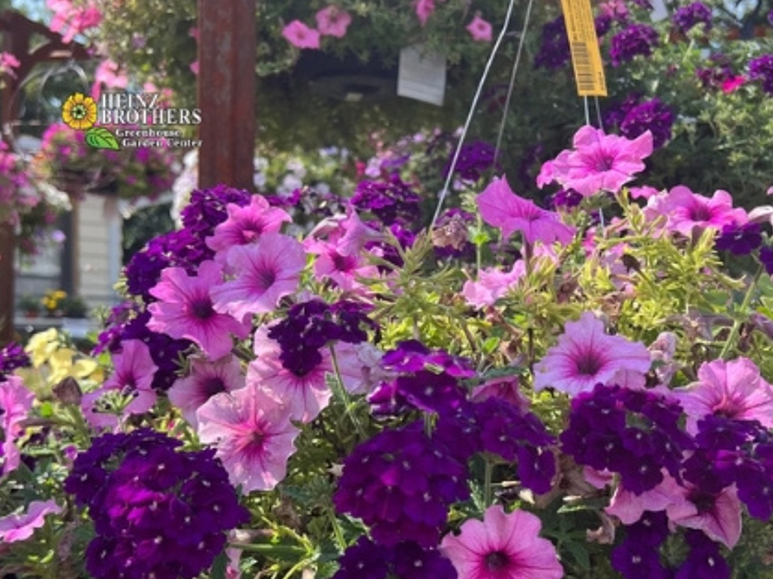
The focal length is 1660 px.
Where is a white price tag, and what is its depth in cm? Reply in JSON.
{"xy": [421, 76], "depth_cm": 219.4}
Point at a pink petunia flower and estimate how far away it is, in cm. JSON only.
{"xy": [504, 568], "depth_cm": 88.6}
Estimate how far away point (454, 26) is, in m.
2.21
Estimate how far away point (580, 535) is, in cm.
94.0
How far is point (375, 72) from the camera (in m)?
2.29
